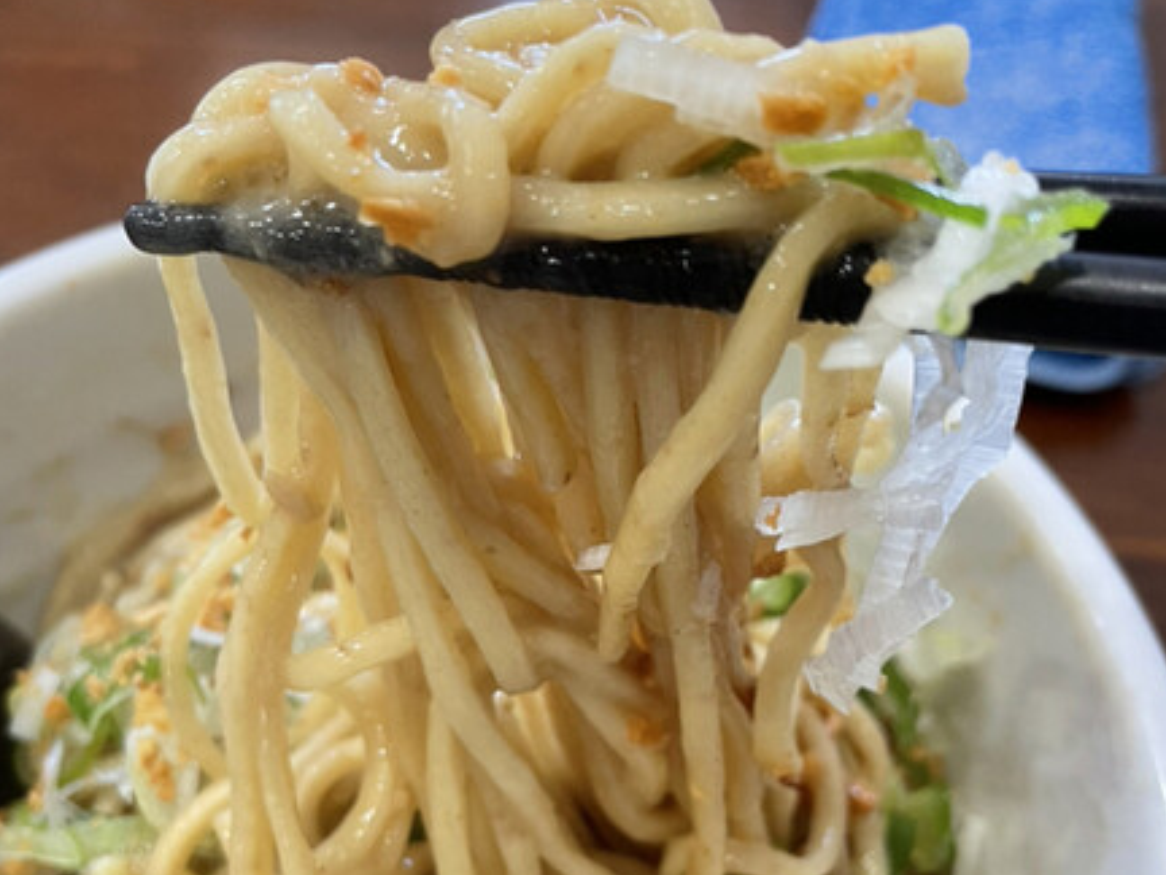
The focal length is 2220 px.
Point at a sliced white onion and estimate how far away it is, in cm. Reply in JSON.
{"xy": [908, 506], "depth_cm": 25.6}
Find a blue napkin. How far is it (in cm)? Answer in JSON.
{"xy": [1016, 39], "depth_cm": 50.9}
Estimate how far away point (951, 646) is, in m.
0.362
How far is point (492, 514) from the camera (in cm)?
28.6
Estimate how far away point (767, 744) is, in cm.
30.6
